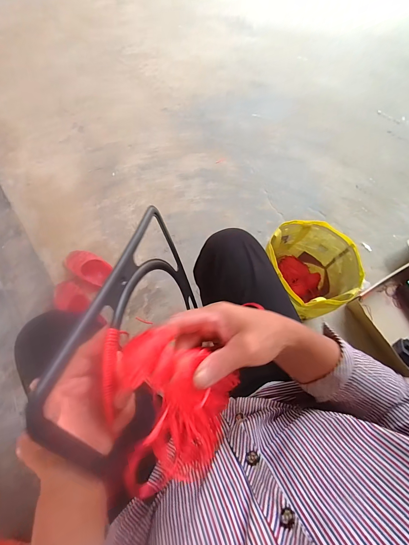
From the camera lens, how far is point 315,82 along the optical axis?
130.8cm

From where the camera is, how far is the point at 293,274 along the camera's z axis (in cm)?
86.8

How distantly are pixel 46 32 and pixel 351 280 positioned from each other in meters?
1.952

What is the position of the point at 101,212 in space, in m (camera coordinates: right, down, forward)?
(-0.380, -0.222, 0.989)

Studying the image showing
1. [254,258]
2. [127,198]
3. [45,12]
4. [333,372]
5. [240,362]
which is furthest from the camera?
[45,12]

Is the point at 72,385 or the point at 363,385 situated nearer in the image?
the point at 72,385

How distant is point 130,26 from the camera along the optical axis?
1.404 meters

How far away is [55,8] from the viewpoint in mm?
1489

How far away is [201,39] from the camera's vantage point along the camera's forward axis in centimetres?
155.0

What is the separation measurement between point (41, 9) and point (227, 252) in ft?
6.439

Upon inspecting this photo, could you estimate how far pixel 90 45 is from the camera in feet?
4.593

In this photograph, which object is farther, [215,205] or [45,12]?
[45,12]

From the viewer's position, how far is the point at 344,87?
123.1 centimetres

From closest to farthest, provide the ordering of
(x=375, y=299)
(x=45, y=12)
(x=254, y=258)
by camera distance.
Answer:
1. (x=254, y=258)
2. (x=375, y=299)
3. (x=45, y=12)

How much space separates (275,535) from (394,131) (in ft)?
4.701

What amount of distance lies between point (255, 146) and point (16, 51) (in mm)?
1388

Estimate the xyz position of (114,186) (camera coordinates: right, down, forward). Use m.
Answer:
(-0.343, -0.330, 1.027)

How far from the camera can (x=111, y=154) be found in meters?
1.082

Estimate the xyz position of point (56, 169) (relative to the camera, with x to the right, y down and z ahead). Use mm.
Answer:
(-601, -418, 1088)

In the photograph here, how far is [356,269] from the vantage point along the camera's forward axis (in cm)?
68.1

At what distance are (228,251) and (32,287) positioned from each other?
0.749 metres

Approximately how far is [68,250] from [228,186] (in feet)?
2.098

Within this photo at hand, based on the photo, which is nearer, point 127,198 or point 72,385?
point 72,385
